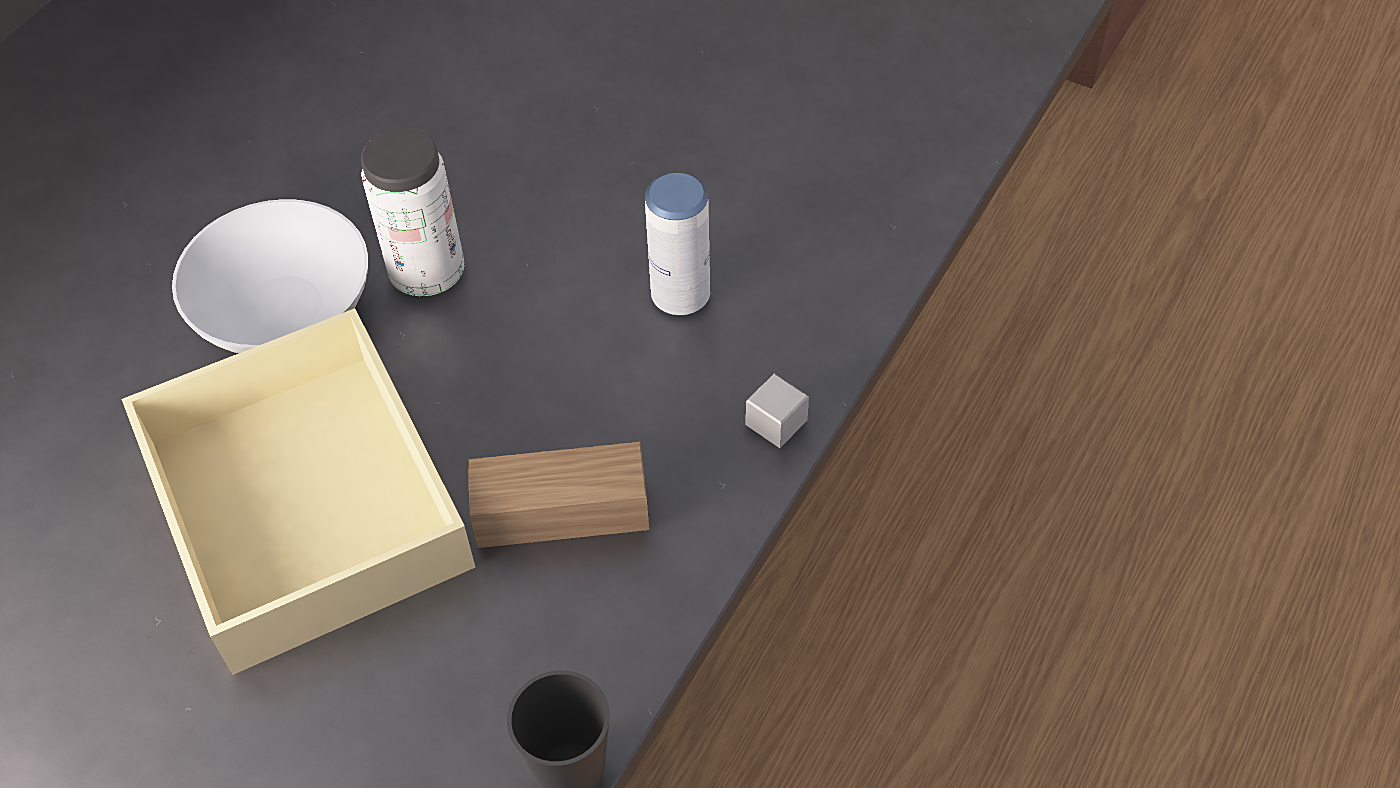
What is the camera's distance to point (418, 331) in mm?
1403

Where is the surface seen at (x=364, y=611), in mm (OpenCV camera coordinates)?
(-261, 169, 1232)

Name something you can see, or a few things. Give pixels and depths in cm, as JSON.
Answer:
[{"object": "bin", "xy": [296, 489], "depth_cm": 130.4}]

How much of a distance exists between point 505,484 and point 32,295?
51.6 cm

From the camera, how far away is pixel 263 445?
1.33 m

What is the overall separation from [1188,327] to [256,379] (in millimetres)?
1330

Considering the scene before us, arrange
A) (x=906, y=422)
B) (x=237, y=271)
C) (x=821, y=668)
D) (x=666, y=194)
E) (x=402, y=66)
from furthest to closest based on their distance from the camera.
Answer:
(x=906, y=422) > (x=821, y=668) > (x=402, y=66) > (x=237, y=271) > (x=666, y=194)

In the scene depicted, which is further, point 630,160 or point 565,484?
point 630,160

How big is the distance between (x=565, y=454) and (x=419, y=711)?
0.23 meters

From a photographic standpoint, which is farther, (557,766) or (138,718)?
(138,718)

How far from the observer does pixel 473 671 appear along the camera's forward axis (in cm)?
120.8

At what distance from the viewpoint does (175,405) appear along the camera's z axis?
131.2cm

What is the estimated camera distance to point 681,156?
1.52 m

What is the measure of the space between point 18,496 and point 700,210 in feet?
2.01

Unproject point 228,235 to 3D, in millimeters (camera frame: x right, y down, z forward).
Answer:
(-425, -143, 1427)

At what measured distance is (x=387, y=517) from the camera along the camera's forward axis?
50.64 inches

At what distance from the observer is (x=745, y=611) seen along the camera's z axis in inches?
75.40

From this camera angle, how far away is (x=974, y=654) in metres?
1.88
